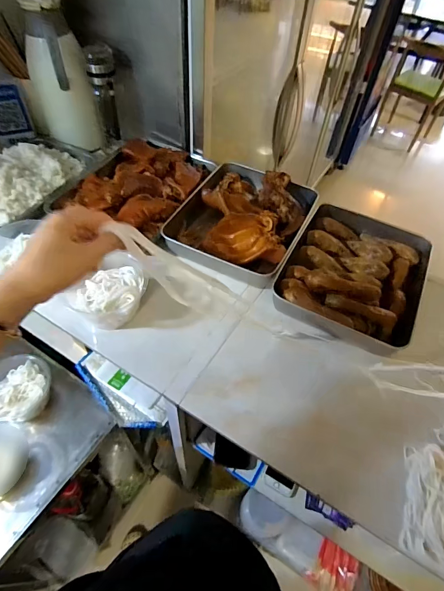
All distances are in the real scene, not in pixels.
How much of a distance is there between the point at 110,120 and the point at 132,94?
82 mm

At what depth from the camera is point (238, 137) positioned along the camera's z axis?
1.334m

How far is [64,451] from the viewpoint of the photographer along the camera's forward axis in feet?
2.345

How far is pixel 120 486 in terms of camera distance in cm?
115.1

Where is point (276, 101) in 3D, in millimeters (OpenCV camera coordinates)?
(192, -687, 1254)

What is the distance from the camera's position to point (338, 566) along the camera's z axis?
98.0 cm

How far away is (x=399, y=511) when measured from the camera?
0.448m

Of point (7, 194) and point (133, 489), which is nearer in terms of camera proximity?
point (7, 194)

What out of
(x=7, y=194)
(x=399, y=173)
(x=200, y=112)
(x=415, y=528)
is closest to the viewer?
(x=415, y=528)

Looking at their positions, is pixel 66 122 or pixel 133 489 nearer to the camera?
pixel 66 122

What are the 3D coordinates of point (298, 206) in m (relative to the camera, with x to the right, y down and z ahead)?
(0.166, -0.192, 0.760)

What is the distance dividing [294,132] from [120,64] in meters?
0.676

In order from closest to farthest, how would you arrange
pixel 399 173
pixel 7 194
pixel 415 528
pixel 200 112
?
pixel 415 528, pixel 7 194, pixel 200 112, pixel 399 173

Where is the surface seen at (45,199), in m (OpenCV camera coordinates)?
(-0.372, -0.201, 0.746)

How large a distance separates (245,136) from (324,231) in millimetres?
779

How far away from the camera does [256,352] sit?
57.1 cm

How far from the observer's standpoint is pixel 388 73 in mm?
2237

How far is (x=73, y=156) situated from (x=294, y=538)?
1.171 meters

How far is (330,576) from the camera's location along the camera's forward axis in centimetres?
97.7

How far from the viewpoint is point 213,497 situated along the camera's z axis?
1.044m

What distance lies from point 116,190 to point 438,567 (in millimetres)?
775

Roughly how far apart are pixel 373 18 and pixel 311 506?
7.470 ft

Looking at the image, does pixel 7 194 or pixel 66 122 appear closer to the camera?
pixel 7 194
